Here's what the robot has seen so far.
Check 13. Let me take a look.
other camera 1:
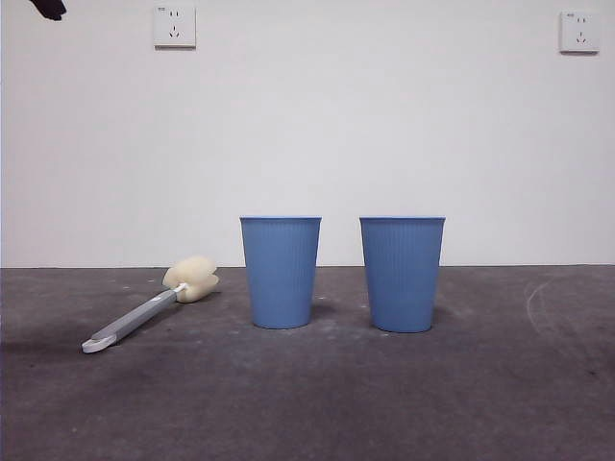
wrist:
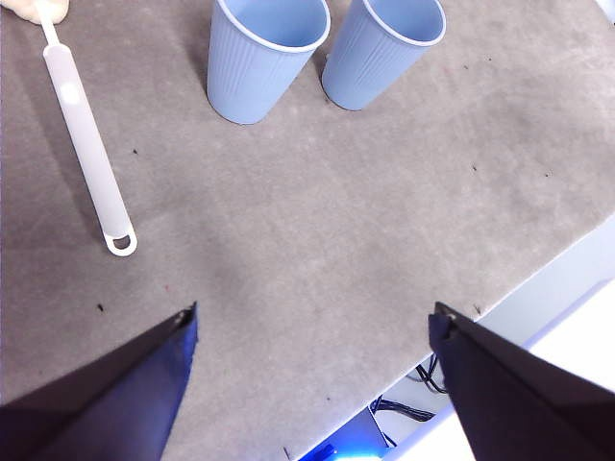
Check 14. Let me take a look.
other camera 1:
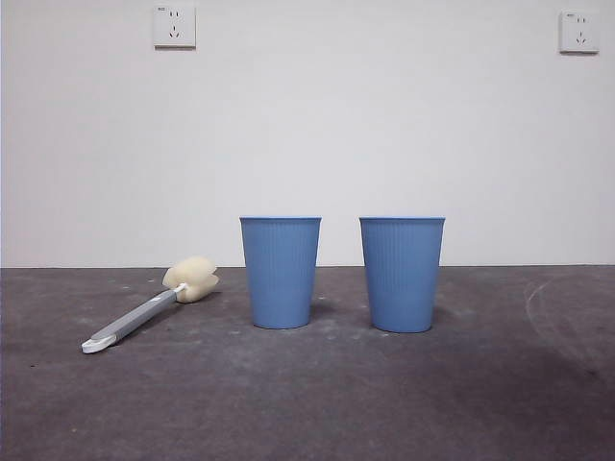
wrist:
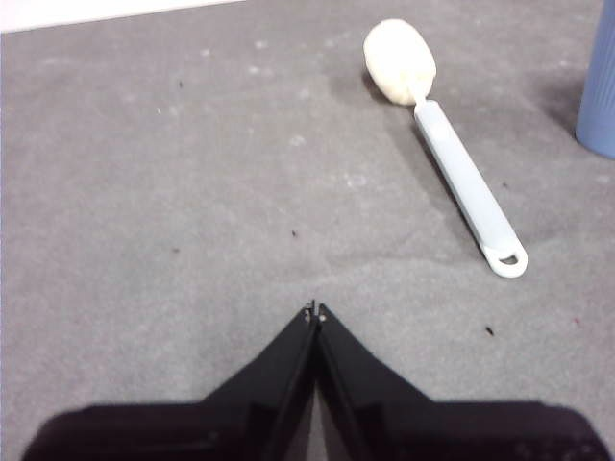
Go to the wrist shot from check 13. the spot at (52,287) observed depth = 11in
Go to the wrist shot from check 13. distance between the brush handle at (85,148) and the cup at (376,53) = 9in
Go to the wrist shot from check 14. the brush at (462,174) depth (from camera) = 11in
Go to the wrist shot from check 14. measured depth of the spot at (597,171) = 12in
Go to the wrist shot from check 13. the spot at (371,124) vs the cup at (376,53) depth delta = 4in
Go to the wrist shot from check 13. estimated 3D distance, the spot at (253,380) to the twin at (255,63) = 9in
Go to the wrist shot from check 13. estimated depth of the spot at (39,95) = 13in
